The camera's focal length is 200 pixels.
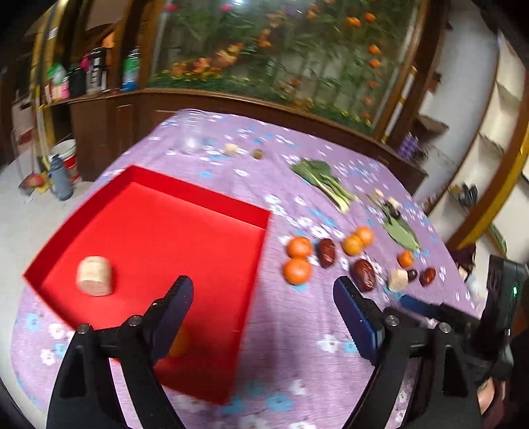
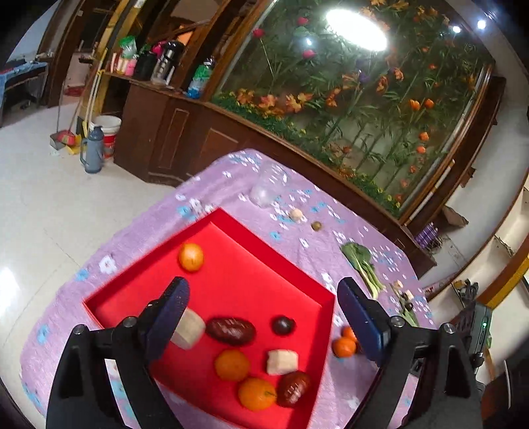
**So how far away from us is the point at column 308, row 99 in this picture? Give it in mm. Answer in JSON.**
{"estimate_mm": 1151}

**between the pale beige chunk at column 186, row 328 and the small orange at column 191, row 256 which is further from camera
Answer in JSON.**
{"estimate": "small orange"}

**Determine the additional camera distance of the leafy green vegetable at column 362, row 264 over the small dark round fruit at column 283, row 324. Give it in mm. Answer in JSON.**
{"estimate_mm": 248}

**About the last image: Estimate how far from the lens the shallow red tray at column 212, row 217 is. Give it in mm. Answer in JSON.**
{"estimate_mm": 302}

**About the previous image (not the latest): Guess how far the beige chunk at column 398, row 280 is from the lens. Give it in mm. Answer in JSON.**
{"estimate_mm": 255}

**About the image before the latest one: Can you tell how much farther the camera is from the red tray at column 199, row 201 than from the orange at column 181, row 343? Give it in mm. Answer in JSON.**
{"estimate_mm": 146}

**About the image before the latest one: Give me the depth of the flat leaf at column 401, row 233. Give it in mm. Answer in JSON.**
{"estimate_mm": 382}

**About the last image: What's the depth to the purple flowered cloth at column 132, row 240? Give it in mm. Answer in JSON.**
{"estimate_mm": 221}

